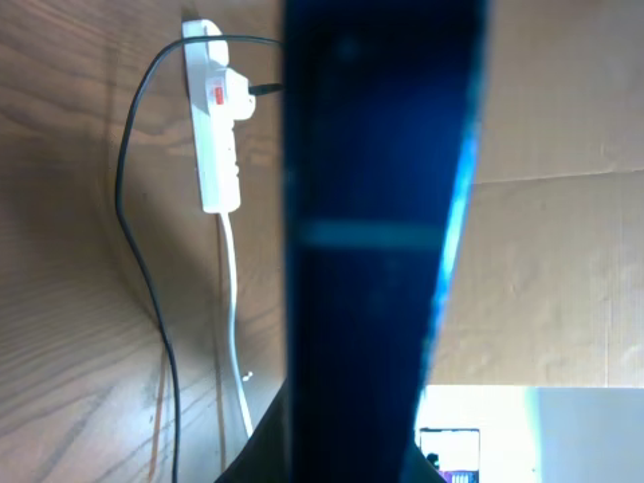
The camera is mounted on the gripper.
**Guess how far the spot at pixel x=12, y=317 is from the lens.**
The camera is 10.1 inches from the spot at pixel x=12, y=317.

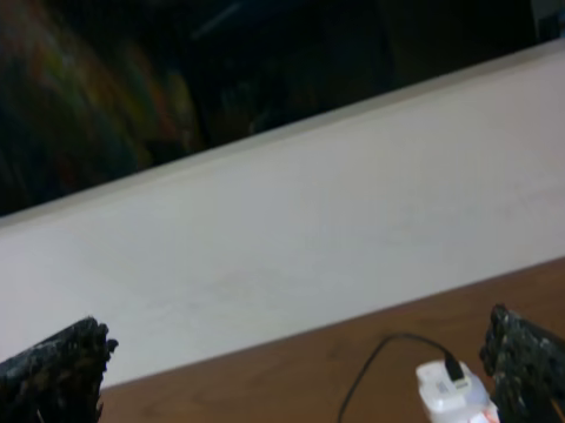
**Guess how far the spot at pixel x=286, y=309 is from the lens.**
The camera is 28.1 inches from the spot at pixel x=286, y=309.

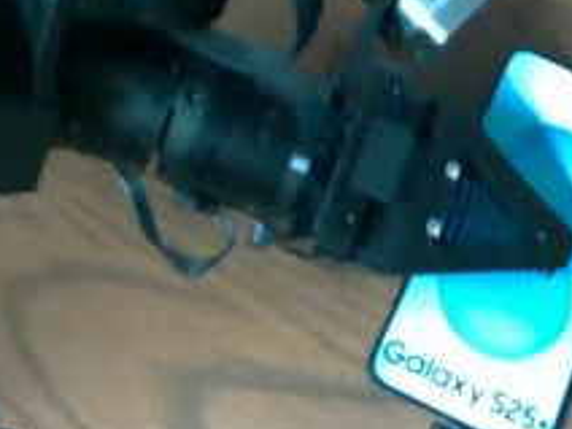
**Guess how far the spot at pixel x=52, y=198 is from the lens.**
The camera is 18.5 inches from the spot at pixel x=52, y=198.

